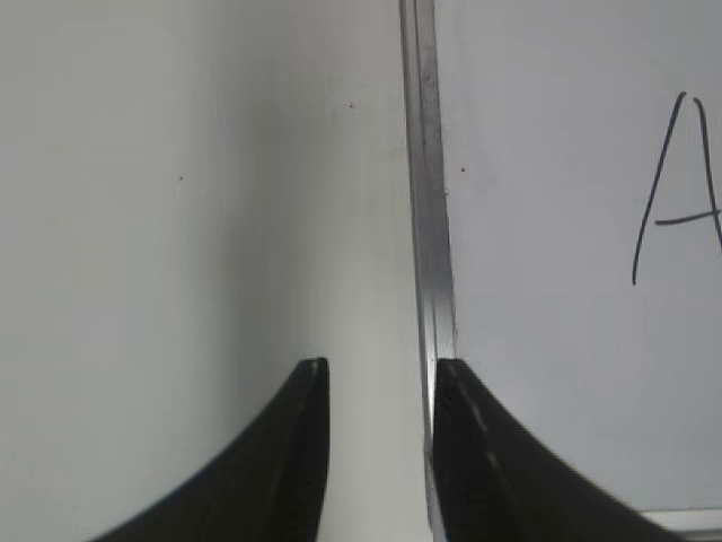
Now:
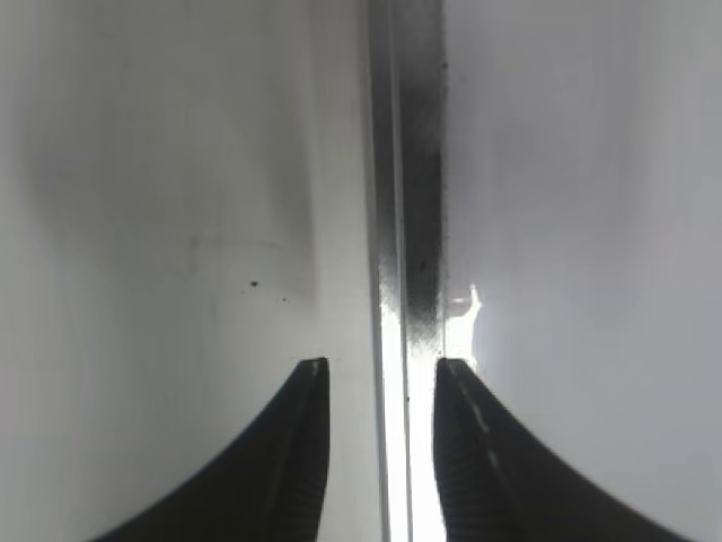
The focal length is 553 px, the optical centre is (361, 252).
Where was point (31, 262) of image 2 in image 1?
[262, 90]
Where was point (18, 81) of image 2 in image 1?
[271, 18]
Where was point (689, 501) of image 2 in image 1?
[568, 198]
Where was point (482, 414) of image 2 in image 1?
on the gripper
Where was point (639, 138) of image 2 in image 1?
[512, 26]
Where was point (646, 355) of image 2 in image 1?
[532, 119]
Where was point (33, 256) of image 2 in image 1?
[263, 88]
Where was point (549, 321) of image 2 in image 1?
[486, 104]
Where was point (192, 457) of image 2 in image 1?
[321, 188]
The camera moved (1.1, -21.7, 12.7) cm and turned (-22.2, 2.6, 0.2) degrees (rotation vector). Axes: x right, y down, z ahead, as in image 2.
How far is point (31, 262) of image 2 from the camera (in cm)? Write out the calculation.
In image 1: (262, 90)
Lens distortion: small
With the camera's turn undone = (262, 90) rotated by (22.2, -2.6, -0.2) degrees = (209, -191)
Disparity in y = -191 - 262 = -453 px
Pixels from centre = -191 - 252 = -443 px
Depth = (focal length * move down - pixels from centre * move ahead) / disparity = (553 * (-21.7) - (-443) * 12.7) / (-453) = (-12000.1 - (-5626.1)) / (-453) = -6374 / (-453) = 14.1 cm
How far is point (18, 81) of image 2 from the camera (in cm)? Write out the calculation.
In image 1: (271, 18)
Lens distortion: small
With the camera's turn undone = (271, 18) rotated by (22.2, -2.6, -0.2) degrees = (211, -308)
Disparity in y = -308 - 81 = -389 px
Pixels from centre = -308 - 252 = -560 px
Depth = (focal length * move down - pixels from centre * move ahead) / disparity = (553 * (-21.7) - (-560) * 12.7) / (-389) = (-12000.1 - (-7112)) / (-389) = -4888.1 / (-389) = 12.6 cm
